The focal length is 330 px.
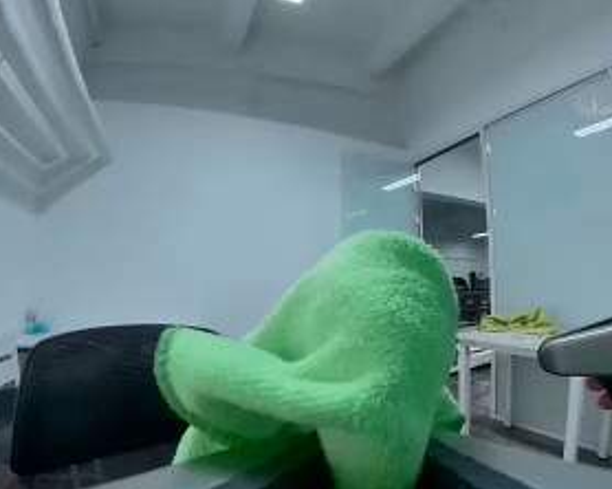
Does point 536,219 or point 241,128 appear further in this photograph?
point 241,128

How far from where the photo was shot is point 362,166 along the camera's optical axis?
127.77 inches

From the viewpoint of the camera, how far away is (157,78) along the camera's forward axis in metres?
2.699

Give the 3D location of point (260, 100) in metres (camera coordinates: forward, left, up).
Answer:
(2.995, 0.437, 1.323)

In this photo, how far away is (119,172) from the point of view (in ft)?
8.191

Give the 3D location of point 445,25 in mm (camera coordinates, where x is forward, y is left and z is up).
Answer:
(2750, -1264, 2173)

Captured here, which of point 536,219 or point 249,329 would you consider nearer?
point 536,219

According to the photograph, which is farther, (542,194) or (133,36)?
(133,36)

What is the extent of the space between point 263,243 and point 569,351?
2703 millimetres

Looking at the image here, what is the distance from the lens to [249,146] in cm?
288.9

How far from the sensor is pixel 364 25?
2920 mm

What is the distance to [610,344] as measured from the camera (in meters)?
0.142

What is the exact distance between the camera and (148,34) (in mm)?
2723

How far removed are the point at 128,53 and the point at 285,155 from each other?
1660 millimetres

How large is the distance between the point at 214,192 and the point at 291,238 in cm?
74.5

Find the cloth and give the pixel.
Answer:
[335,344]

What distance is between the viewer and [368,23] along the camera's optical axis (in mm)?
2879

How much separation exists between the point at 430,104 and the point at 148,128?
2.553 m
